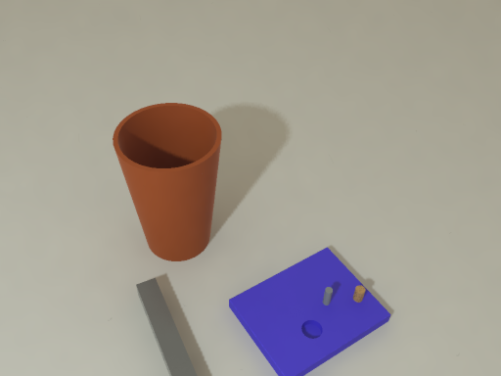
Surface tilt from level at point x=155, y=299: 0 degrees
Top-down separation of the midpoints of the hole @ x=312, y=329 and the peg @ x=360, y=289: 1.6 in
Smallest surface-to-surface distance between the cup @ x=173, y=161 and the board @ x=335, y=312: 1.8 in
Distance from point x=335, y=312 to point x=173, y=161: 5.9 in
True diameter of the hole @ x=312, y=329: 0.5 in
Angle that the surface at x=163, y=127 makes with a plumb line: 6 degrees
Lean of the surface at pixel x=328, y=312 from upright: 90 degrees
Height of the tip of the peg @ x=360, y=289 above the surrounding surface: 0.4 in
